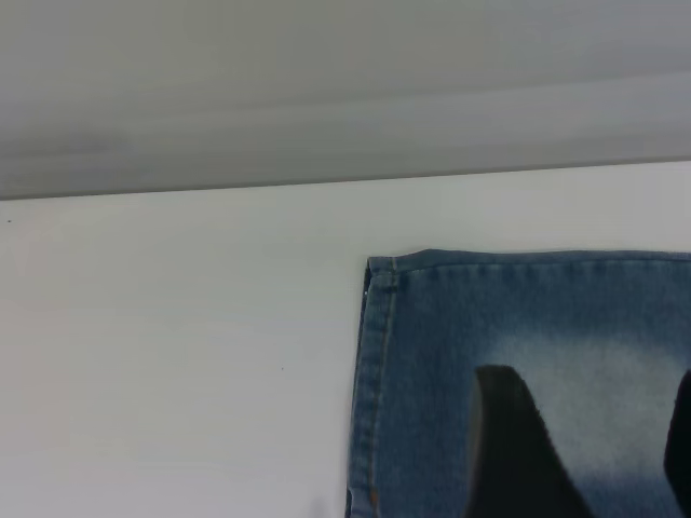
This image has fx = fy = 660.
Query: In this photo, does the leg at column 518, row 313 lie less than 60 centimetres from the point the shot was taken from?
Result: Yes.
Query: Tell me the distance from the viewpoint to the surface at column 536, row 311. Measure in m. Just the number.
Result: 0.467
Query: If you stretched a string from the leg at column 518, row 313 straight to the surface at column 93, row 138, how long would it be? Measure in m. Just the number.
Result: 0.354
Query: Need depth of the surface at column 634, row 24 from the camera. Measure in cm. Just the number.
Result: 46.6
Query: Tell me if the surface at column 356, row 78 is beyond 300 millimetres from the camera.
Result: Yes.
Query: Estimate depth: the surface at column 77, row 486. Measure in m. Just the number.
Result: 0.416
